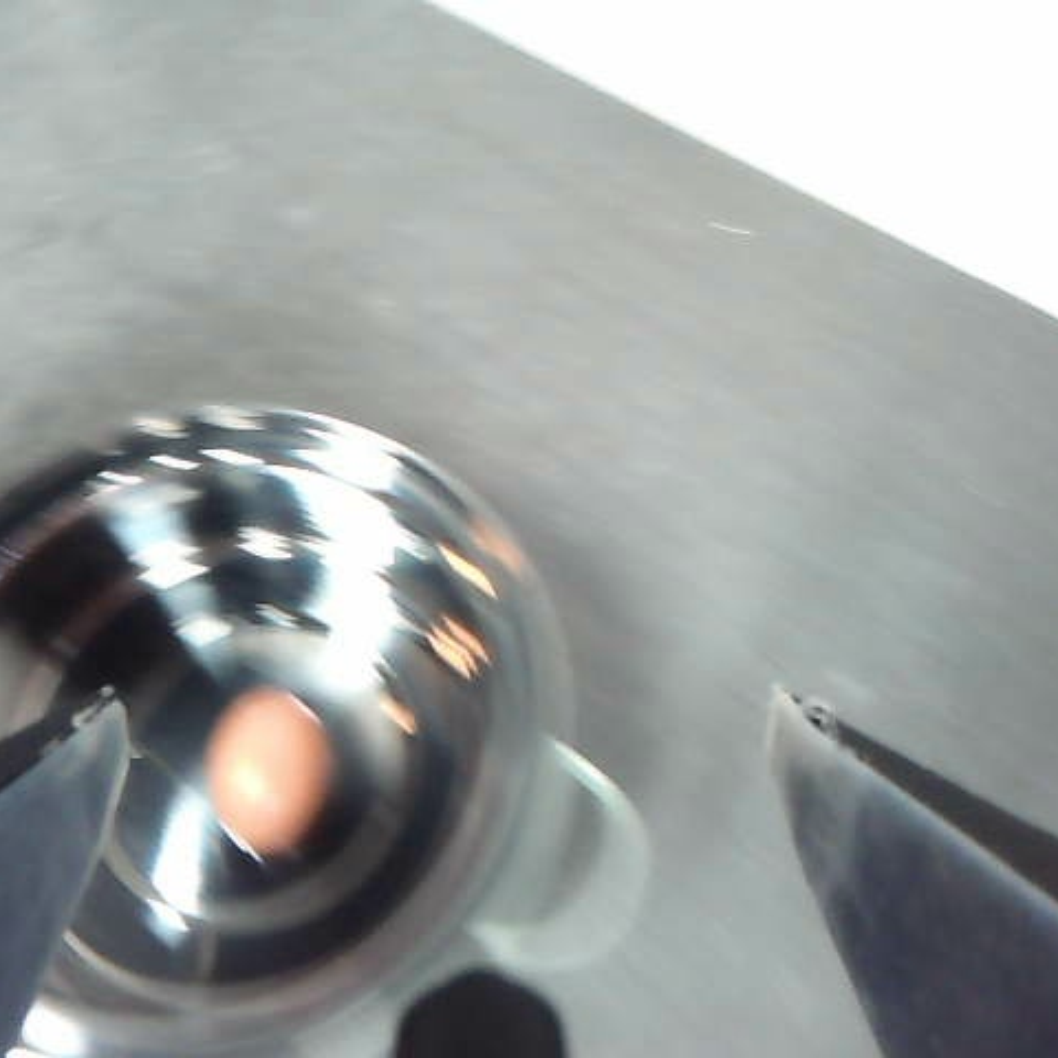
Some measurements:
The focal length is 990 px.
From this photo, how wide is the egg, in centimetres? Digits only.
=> 6.0
